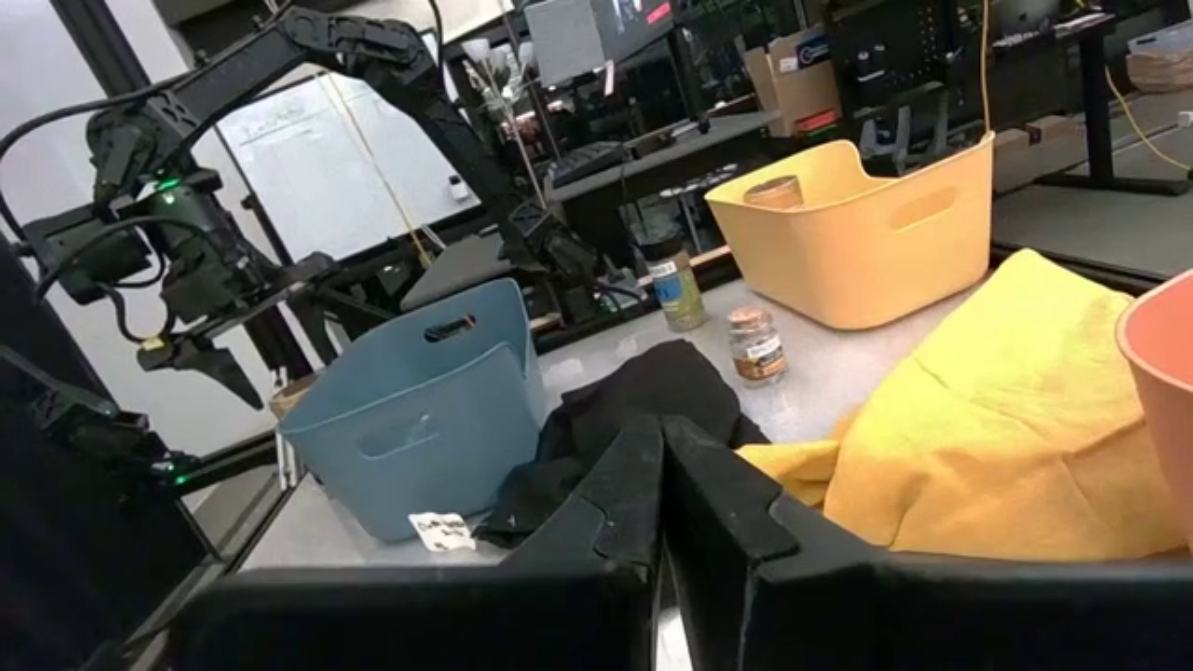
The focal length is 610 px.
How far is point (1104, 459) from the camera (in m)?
0.25
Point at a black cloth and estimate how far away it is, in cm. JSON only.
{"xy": [664, 383], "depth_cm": 45.3}
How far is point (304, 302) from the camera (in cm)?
56.5
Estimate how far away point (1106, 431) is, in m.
0.26
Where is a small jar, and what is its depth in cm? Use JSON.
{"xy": [755, 345], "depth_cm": 49.2}
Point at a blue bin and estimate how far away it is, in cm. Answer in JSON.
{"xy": [412, 427], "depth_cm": 47.0}
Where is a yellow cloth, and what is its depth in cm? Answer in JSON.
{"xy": [988, 463], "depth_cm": 26.4}
